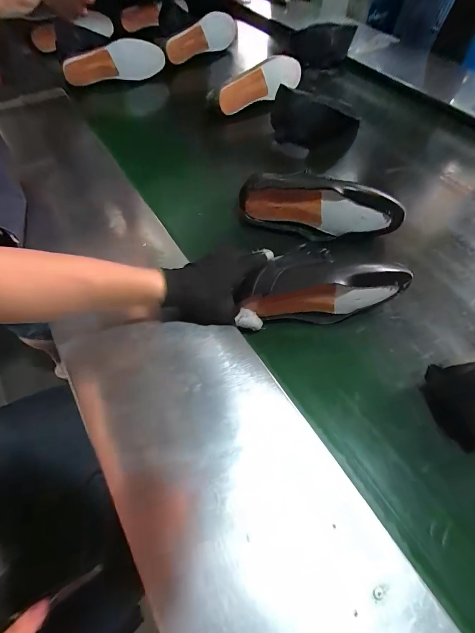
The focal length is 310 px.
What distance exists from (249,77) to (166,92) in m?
0.370

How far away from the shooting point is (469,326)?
45.7 centimetres

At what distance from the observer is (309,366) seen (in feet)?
1.390

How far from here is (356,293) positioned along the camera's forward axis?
419mm

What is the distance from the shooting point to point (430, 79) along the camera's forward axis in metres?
1.140

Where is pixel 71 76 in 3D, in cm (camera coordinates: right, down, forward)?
(-48.7, -70.4, 90.0)

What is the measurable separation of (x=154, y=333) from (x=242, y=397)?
0.489 feet

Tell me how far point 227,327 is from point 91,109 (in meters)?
0.878

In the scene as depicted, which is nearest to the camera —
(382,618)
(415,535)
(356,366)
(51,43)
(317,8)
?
(382,618)

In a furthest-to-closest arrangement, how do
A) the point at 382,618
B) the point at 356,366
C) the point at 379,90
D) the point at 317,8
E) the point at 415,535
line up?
the point at 317,8 > the point at 379,90 > the point at 356,366 > the point at 415,535 > the point at 382,618

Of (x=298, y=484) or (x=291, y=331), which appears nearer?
(x=298, y=484)

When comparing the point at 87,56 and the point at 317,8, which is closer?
the point at 87,56

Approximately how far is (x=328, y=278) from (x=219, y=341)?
0.166 m

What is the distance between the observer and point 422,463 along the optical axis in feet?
1.204

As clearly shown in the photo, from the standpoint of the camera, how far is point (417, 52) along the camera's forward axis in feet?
3.570

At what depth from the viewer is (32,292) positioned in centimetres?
32.6

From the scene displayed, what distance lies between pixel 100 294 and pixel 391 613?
16.75 inches

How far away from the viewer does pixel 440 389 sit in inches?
15.16

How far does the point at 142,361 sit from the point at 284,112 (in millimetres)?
637

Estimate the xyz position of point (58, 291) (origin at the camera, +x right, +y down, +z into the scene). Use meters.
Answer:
(-0.196, -0.027, 0.337)

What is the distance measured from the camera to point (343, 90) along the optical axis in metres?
0.820

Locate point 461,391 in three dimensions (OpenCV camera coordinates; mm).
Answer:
(272, 90, 372)

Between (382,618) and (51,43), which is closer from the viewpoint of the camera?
(382,618)
